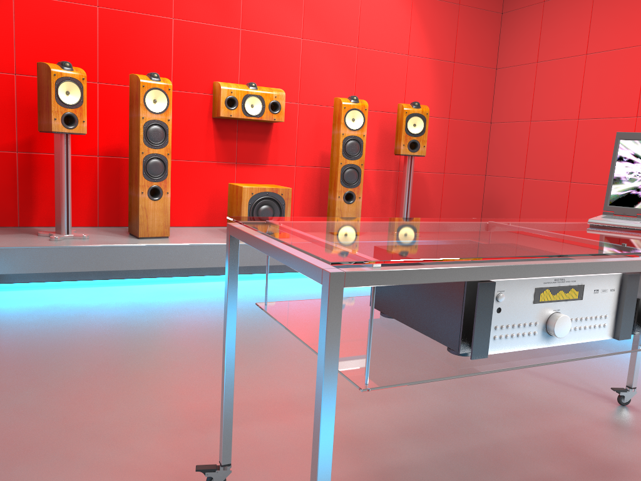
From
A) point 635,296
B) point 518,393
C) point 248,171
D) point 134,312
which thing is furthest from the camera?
point 248,171

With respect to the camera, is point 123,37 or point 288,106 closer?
point 123,37

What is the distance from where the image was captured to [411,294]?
1.17 m

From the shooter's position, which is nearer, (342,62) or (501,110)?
(342,62)

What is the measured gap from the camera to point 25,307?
281 centimetres

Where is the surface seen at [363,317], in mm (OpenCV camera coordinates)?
(99, 177, 1284)

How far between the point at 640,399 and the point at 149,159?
9.56 ft

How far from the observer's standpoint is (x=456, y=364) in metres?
1.01

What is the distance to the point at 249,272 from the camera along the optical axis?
388cm

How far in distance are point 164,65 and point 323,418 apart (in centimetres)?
367

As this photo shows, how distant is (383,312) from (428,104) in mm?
4049

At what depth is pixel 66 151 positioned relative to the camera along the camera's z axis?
11.0 feet

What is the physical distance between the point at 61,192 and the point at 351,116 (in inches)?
80.7

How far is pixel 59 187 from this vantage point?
3.39m

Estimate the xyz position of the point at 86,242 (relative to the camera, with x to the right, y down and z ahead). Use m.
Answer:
(-1.41, 0.01, 3.34)

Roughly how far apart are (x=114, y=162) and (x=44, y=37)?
90 centimetres

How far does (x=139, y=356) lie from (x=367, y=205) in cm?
298

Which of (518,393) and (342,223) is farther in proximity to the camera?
(518,393)

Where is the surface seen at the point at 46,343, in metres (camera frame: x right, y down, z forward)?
(-1.15, 0.43, 2.33)

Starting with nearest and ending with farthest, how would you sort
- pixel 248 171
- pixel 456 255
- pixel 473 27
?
1. pixel 456 255
2. pixel 248 171
3. pixel 473 27

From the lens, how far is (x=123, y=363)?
216 cm

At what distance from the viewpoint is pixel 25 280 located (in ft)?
10.8

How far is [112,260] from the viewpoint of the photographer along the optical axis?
3.29 m
